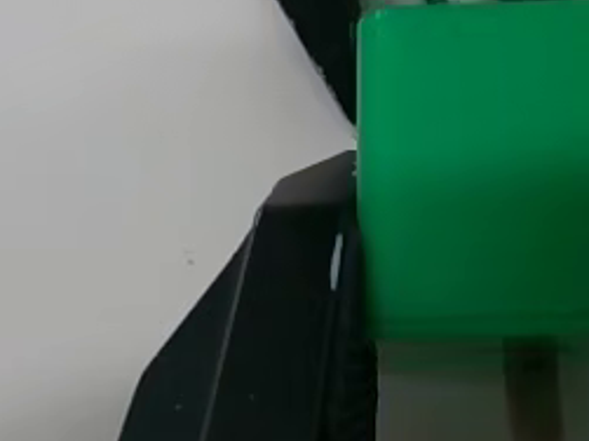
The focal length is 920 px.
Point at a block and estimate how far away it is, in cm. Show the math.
Pixel: (529, 141)
Edges: (518, 2), (540, 337)
Apparent size = √((540 − 518)² + (337 − 2)²) = 336 px
Actual size ≈ 2.8 cm
Depth = focal length × actual size ÷ apparent size = 920 × 2.8 ÷ 336 = 7.7 cm
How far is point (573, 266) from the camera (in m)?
0.072
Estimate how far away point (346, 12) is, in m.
0.096
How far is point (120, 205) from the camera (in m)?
0.104
